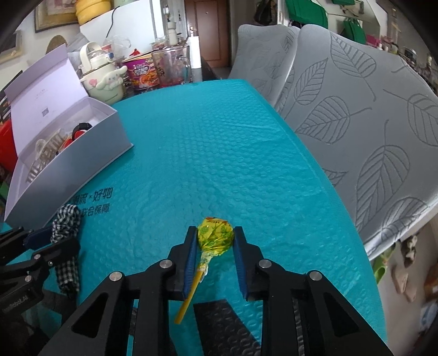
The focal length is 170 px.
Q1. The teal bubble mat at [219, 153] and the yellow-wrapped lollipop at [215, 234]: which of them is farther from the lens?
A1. the teal bubble mat

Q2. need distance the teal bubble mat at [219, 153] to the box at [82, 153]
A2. 165 mm

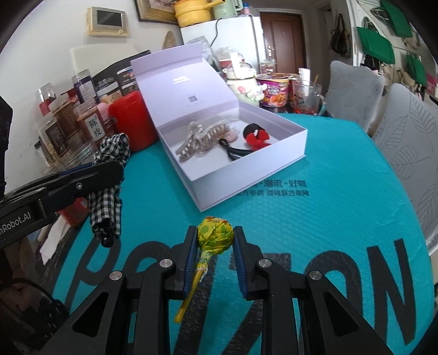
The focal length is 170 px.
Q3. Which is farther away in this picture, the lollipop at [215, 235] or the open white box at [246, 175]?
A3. the open white box

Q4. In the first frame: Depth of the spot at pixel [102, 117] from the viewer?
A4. 234 mm

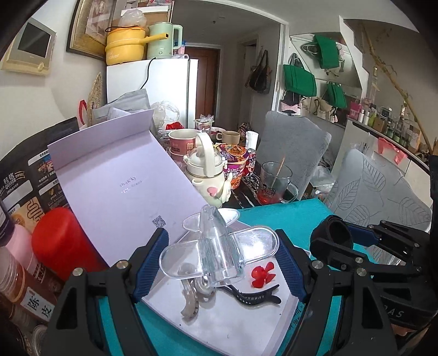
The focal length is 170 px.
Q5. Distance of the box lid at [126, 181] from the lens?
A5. 257 mm

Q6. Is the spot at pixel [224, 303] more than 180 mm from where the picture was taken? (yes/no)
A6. yes

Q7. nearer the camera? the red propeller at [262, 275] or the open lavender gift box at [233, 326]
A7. the open lavender gift box

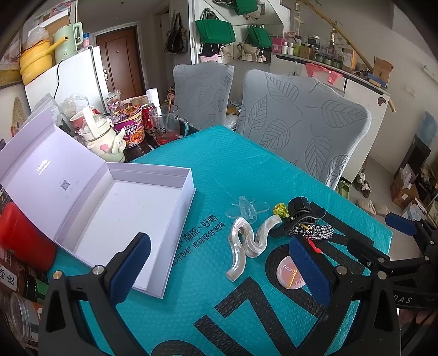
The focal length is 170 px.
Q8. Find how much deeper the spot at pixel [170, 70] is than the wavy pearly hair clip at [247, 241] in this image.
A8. 2058 mm

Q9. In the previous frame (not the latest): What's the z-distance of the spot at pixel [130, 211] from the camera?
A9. 240 mm

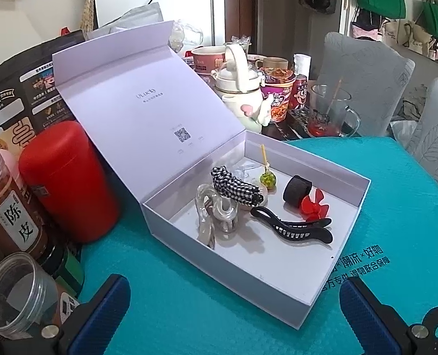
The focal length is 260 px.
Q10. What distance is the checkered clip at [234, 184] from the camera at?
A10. 303 mm

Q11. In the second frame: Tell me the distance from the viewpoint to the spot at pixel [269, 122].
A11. 335 mm

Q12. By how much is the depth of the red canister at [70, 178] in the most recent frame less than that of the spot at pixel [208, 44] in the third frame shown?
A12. 2401 mm

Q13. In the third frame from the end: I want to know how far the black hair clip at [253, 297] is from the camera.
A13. 224 mm

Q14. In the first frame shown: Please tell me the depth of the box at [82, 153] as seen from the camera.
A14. 152 mm

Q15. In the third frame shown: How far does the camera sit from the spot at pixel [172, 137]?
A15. 377 mm

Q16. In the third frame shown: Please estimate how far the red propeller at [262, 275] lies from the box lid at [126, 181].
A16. 286 mm

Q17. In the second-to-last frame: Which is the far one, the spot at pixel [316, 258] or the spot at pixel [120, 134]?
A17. the spot at pixel [120, 134]

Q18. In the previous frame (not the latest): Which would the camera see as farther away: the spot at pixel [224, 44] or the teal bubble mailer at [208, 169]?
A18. the spot at pixel [224, 44]

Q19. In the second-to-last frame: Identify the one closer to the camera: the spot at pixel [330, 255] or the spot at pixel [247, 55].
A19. the spot at pixel [330, 255]

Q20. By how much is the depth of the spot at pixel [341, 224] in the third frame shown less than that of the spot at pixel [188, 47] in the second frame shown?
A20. 242 mm

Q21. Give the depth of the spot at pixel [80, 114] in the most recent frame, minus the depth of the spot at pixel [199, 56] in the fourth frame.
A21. -1164 mm

